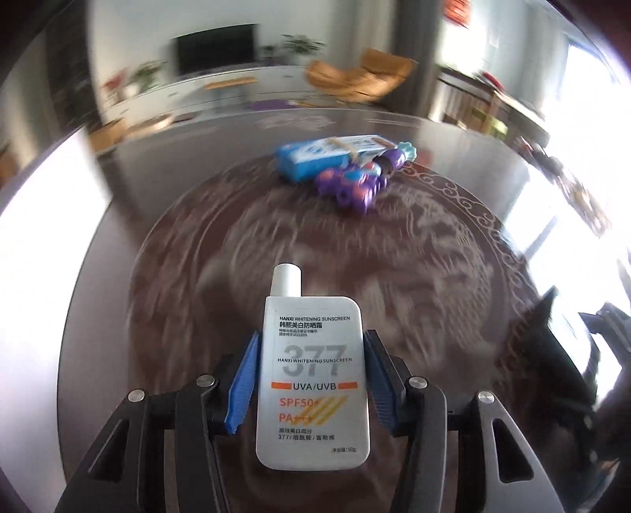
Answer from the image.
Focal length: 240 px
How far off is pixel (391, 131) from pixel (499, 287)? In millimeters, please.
299 mm

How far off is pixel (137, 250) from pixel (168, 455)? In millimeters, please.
149 mm

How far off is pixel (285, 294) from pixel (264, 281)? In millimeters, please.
28 mm

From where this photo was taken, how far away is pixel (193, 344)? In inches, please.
4.7 in

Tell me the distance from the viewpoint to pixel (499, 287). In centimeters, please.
15.5 cm

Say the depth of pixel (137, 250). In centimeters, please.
15.7 cm

